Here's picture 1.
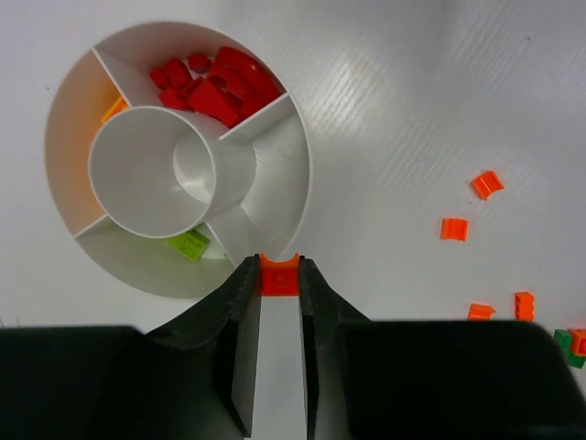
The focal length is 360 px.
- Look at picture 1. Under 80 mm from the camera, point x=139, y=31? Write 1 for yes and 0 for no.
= 0
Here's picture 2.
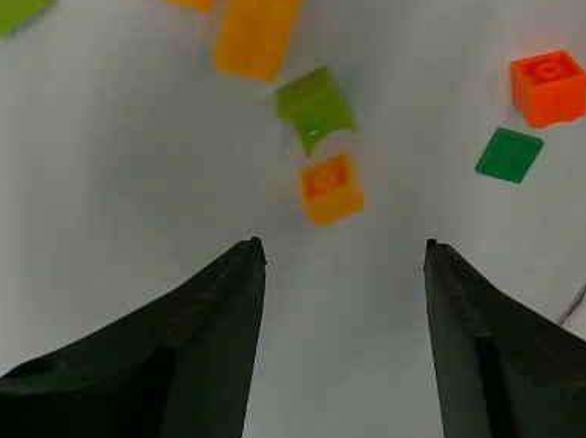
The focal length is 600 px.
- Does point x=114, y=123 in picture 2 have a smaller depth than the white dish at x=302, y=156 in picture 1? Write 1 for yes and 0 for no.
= 1
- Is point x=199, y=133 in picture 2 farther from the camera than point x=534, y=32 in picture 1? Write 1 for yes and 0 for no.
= 0
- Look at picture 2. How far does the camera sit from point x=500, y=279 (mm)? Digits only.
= 212
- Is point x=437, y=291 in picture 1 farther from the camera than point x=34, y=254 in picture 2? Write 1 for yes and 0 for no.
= 1
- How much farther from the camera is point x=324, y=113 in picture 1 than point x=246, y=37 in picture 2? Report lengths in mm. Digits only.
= 123
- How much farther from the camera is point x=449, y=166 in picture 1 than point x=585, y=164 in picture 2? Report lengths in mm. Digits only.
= 86
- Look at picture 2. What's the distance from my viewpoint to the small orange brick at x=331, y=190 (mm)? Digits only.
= 168
